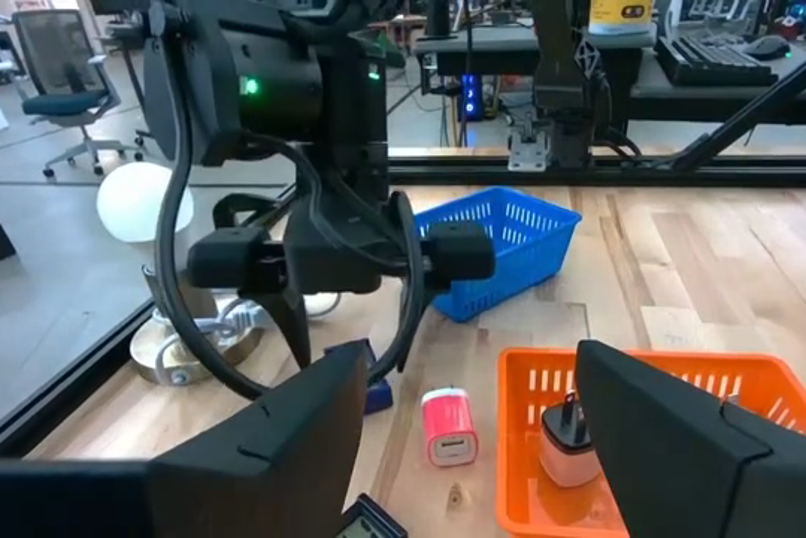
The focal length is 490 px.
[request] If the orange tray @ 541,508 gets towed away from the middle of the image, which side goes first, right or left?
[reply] Right
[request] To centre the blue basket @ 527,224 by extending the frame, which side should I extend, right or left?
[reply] Right
